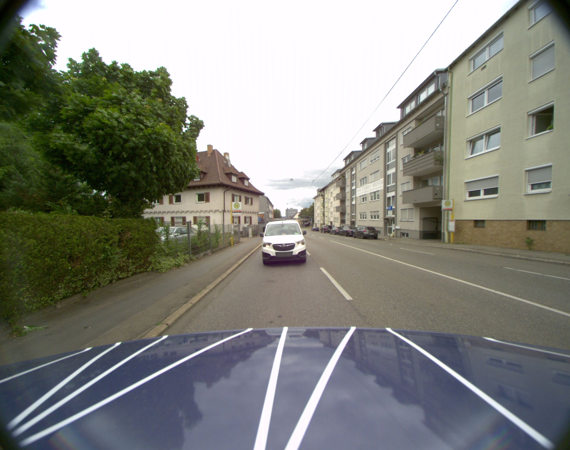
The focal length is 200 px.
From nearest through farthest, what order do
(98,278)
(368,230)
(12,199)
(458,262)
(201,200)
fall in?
(98,278), (12,199), (458,262), (368,230), (201,200)

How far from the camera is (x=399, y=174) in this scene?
22156 mm

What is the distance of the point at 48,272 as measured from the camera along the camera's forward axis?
322 cm

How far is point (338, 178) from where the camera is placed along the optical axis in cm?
4582

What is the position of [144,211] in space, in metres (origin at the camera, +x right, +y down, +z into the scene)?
(-4.01, -0.44, 5.67)

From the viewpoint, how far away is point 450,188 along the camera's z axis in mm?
15314

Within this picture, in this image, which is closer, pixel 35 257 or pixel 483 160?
pixel 35 257

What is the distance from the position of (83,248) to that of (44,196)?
4.45m

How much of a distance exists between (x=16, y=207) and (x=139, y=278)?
12.5 feet

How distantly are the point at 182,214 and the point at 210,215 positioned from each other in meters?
4.30

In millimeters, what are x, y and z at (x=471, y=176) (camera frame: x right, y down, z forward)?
(12631, -3447, 13629)

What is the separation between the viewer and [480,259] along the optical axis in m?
9.57

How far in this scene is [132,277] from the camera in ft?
17.0

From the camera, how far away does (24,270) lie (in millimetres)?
2901

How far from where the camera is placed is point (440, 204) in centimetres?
1646

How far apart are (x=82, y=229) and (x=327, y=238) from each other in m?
21.7

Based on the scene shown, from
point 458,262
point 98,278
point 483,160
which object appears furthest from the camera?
point 483,160

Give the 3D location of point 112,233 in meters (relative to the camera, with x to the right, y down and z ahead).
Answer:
(-4.00, 0.13, 4.60)

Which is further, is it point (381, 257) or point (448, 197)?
point (448, 197)

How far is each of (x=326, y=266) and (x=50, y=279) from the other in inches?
284

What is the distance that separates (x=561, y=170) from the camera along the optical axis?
30.3 feet

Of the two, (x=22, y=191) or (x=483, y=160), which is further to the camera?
(x=483, y=160)

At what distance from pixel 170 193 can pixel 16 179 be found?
5.21m
